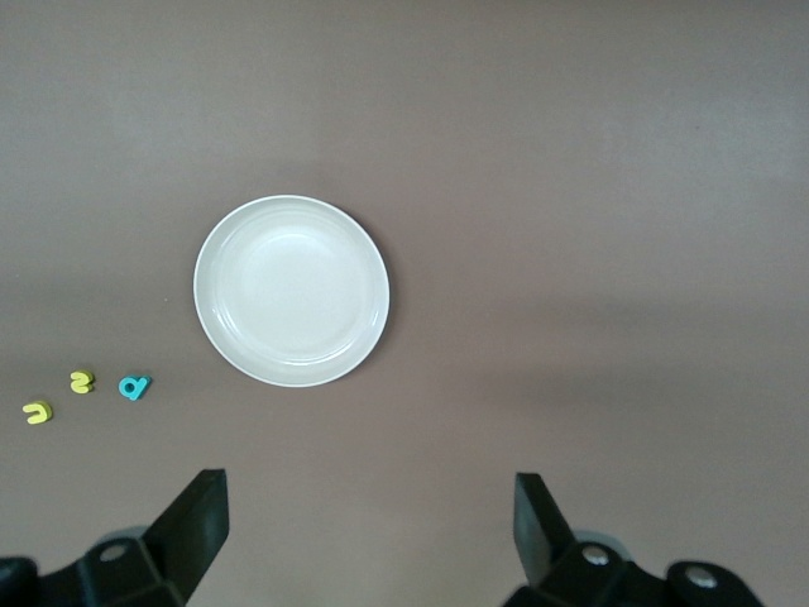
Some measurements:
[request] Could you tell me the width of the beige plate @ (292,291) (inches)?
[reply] 7.8 inches
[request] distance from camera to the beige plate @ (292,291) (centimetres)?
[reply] 51.4 centimetres
